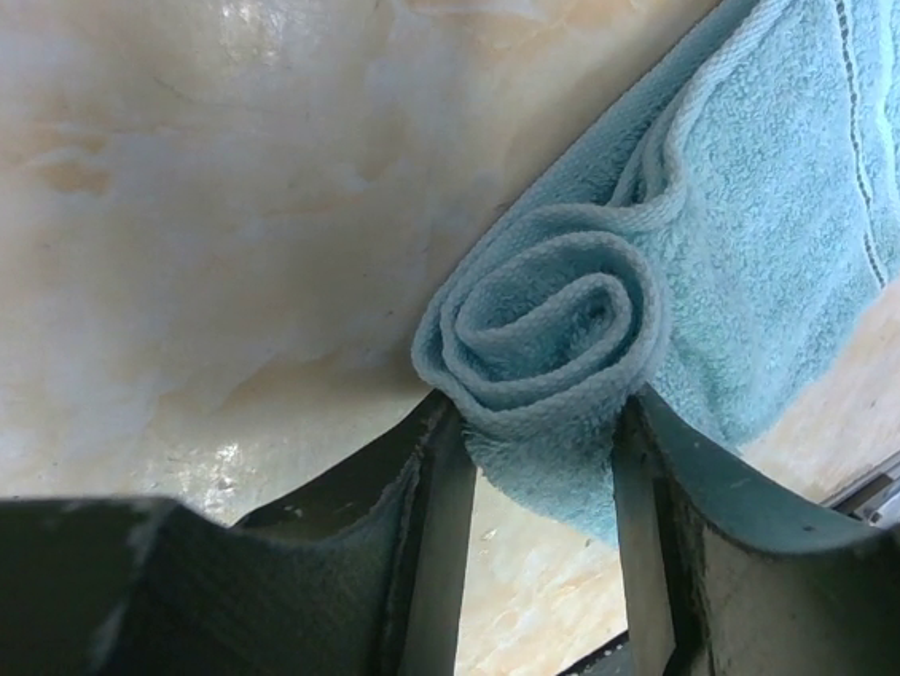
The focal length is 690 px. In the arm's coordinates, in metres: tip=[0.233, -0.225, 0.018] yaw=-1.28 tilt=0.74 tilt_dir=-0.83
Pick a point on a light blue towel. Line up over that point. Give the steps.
Light blue towel: at (810, 182)
Spot straight below the gripper: (540, 382)
Error right in the picture ≈ 0.091 m
Error up in the picture ≈ 0.023 m
Picture right, in the arm's axes = (cos(yaw), sin(yaw)) = (cos(-1.28), sin(-1.28)) = (0.287, -0.958)
Picture up, in the arm's axes = (-sin(yaw), cos(yaw)) = (0.958, 0.287)
Move = error right × picture right + error up × picture up = 0.091 × (0.287, -0.958) + 0.023 × (0.958, 0.287) = (0.048, -0.081) m
New position = tip + move = (0.233, -0.225) + (0.048, -0.081) = (0.281, -0.306) m
Distance to move = √(0.048² + (-0.081)²) = 0.094 m
Lined up already (within 0.02 m)? 0.094 ≥ 0.02, so no
